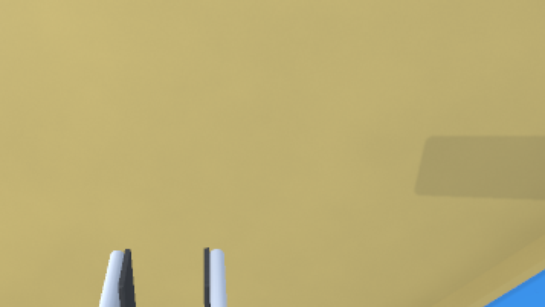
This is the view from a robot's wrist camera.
### How much higher or lower than the tool line is the tray seen at column 229, row 87, as seen by the wrist camera?
Jog 2.8 cm up.

### Estimate how far the tray seen at column 229, row 87 sits to the left or right of the gripper tips.
Just about 1.8 cm to the right.

### how far is the spot at column 386, row 219 off the gripper centerline, left or right?
Roughly 7.7 cm to the right.

